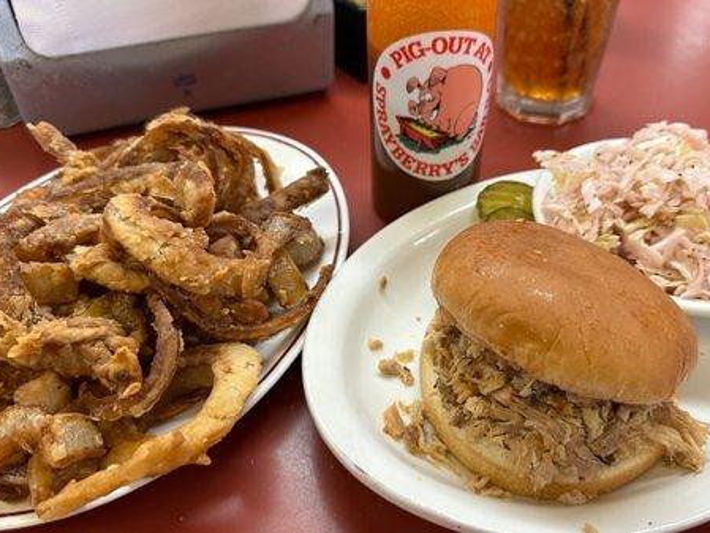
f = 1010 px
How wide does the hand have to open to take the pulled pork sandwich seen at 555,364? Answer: 11.8 cm
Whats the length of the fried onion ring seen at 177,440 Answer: 9.0 cm
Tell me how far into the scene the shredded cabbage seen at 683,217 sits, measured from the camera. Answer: 43.4 cm
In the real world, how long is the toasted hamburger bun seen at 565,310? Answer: 9.6 cm
